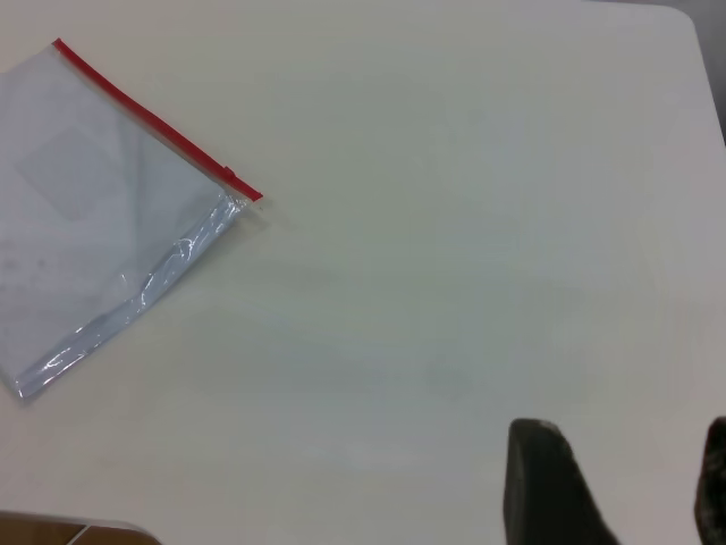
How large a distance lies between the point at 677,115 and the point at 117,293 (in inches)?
20.58

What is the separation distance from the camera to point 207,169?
0.617m

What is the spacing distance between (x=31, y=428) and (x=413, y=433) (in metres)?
0.272

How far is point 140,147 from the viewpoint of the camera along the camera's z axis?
0.632 metres

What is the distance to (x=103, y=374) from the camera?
1.692 feet

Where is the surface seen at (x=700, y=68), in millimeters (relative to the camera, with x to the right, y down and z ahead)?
(335, -204, 678)

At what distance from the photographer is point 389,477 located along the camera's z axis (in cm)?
47.1

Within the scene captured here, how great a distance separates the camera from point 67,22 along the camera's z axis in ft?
2.390

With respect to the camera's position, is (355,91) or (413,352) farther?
(355,91)

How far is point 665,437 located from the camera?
48.2 cm

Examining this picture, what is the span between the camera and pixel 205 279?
55.7 centimetres

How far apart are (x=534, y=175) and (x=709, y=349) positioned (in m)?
0.200

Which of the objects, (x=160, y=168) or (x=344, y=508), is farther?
(x=160, y=168)

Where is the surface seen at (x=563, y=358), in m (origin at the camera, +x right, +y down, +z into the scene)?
(0.153, 0.059, 0.515)

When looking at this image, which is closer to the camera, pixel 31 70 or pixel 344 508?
pixel 344 508

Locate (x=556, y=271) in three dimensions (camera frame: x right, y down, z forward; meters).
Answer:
(0.160, -0.005, 0.556)

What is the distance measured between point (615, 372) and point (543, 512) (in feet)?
1.470

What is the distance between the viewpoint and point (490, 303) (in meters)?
0.541

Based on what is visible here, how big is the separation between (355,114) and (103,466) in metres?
0.376

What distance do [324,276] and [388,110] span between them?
0.194 metres

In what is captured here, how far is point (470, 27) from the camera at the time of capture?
717mm
